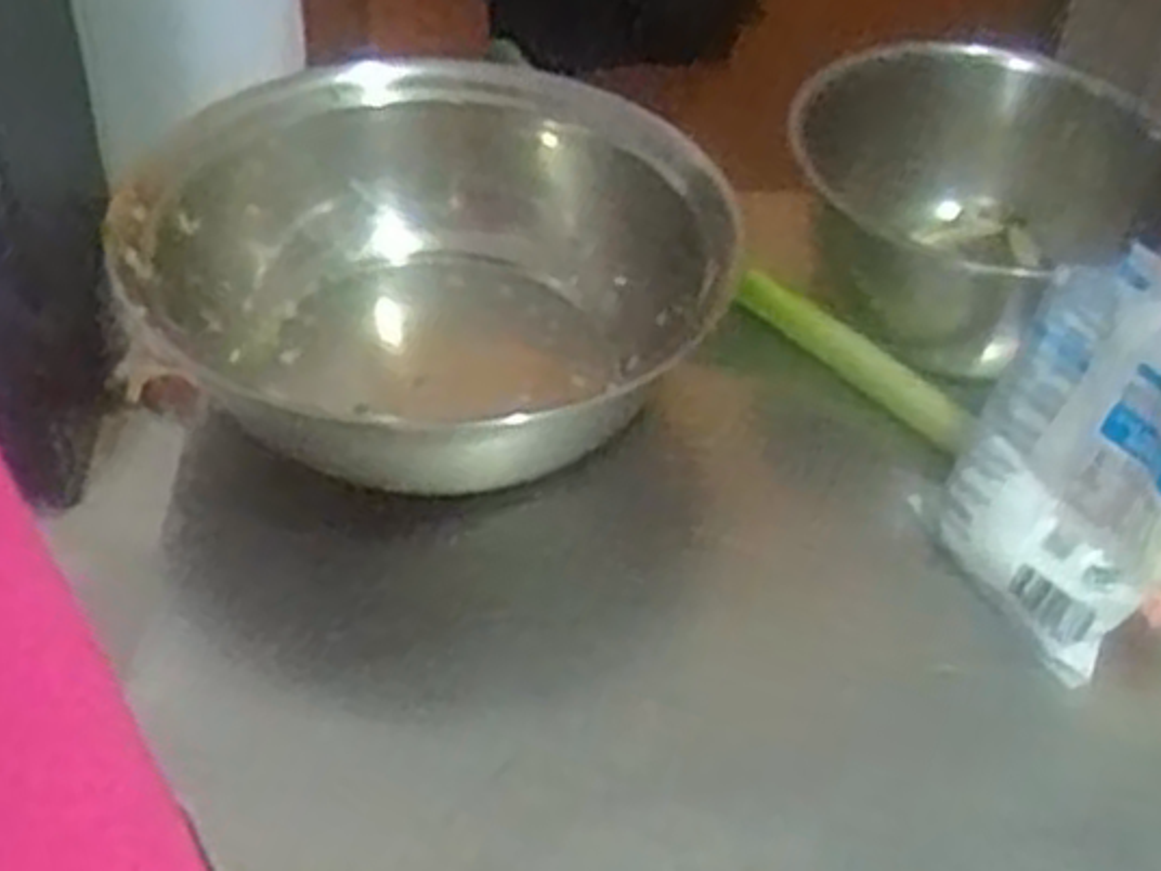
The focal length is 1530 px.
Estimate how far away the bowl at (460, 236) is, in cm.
70.4
